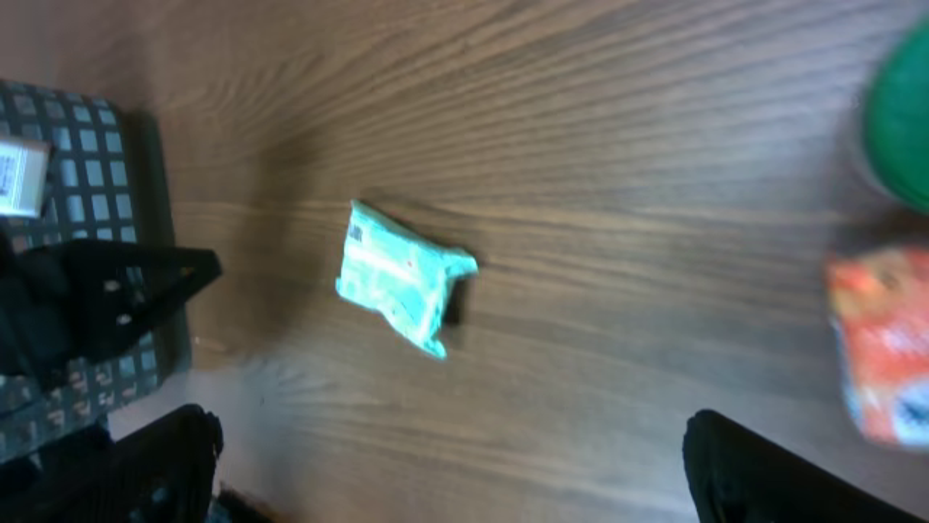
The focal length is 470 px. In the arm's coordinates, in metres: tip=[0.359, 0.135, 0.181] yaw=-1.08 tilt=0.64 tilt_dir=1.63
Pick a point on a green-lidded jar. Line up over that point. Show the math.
Green-lidded jar: pixel (894, 115)
Going straight down, the gripper lands at: (662, 274)
Gap right in the picture ~ 0.073 m
Gap up in the picture ~ 0.068 m
Picture right, in the arm's axes = (cos(yaw), sin(yaw)) = (cos(-1.08), sin(-1.08)) = (0.471, -0.882)
Picture up, in the arm's axes = (-sin(yaw), cos(yaw)) = (0.882, 0.471)
Move = gap right * picture right + gap up * picture up = 0.073 * (0.471, -0.882) + 0.068 * (0.882, 0.471) = (0.094, -0.032) m
Target = tip + move = (0.359, 0.135) + (0.094, -0.032) = (0.453, 0.103) m
Distance to move = sqrt(0.094**2 + (-0.032)**2) = 0.099 m
Lined up before moving (within 0.02 m)? 0.099 >= 0.02, so no
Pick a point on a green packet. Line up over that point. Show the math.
Green packet: pixel (401, 270)
Going straight down, the gripper lands at: (662, 274)
Gap right in the picture ~ -0.164 m
Gap up in the picture ~ -0.014 m
Picture right, in the arm's axes = (cos(yaw), sin(yaw)) = (cos(-1.08), sin(-1.08)) = (0.471, -0.882)
Picture up, in the arm's axes = (-sin(yaw), cos(yaw)) = (0.882, 0.471)
Move = gap right * picture right + gap up * picture up = -0.164 * (0.471, -0.882) + (-0.014) * (0.882, 0.471) = (-0.090, 0.138) m
Target = tip + move = (0.359, 0.135) + (-0.090, 0.138) = (0.269, 0.273) m
Distance to move = sqrt((-0.090)**2 + 0.138**2) = 0.165 m
Lined up before moving (within 0.02 m)? 0.165 >= 0.02, so no
